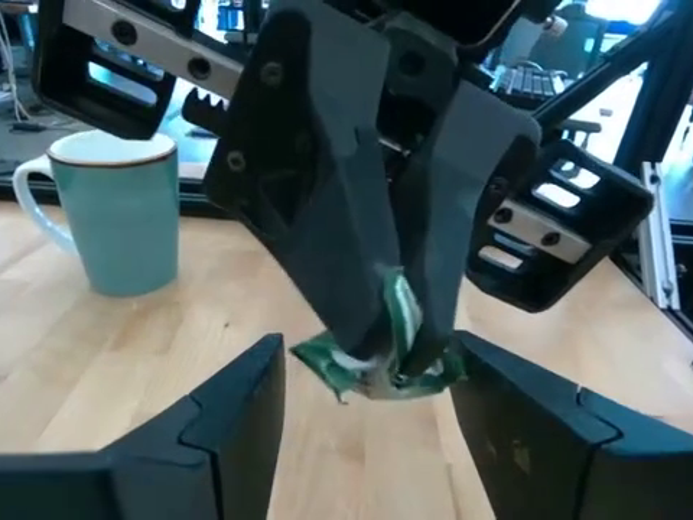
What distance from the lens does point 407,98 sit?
0.14 metres

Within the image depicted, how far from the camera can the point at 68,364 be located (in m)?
0.31

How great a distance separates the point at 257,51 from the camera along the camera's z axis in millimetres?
109

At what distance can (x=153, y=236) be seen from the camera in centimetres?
36.9

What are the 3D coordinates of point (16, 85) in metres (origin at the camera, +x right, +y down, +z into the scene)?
(-3.031, -1.600, 4.106)

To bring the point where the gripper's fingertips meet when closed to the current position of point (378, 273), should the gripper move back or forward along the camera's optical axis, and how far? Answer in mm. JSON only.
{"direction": "back", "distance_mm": 32}

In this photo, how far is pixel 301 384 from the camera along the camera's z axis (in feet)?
1.03

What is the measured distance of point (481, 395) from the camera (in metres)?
0.09

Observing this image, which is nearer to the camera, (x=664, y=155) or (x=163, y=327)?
(x=163, y=327)

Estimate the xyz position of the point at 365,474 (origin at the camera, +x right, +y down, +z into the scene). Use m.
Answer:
(0.011, 0.119, 0.259)

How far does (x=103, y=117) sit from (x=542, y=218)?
141 mm

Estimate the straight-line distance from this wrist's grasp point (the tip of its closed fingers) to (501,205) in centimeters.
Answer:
7.1

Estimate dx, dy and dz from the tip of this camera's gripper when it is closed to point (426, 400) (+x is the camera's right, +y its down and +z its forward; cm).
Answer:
(4.9, 7.3, 20.4)

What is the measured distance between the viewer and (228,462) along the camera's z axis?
0.06 meters

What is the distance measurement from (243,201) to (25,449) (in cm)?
22.8

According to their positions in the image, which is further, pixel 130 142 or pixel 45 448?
pixel 130 142

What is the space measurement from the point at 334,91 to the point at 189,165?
0.58m

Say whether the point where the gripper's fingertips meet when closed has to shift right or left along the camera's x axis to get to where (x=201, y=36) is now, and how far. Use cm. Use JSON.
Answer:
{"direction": "left", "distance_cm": 4.4}

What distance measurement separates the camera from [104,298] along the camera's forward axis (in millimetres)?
378

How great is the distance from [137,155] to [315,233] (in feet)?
0.98

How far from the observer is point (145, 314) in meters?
0.36

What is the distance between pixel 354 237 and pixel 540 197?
10.2 centimetres

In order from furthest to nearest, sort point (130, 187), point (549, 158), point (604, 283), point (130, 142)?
1. point (604, 283)
2. point (130, 142)
3. point (130, 187)
4. point (549, 158)

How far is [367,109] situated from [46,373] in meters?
0.30

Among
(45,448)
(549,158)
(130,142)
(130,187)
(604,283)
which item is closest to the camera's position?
(549,158)

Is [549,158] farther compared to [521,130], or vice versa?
[549,158]

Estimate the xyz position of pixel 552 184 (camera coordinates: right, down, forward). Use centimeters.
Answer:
(6.9, -2.5, 16.1)
